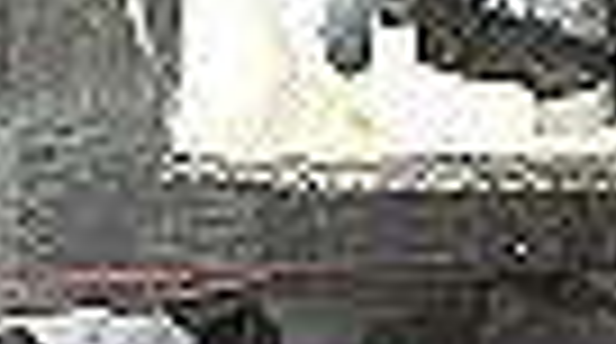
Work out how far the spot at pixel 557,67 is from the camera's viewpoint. 51.7 cm
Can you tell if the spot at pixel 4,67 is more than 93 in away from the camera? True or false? False
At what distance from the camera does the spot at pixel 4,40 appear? 108.3 cm
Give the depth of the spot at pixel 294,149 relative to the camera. 58.7 cm
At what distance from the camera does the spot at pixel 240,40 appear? 71.0 cm
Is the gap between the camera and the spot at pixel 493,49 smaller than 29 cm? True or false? False
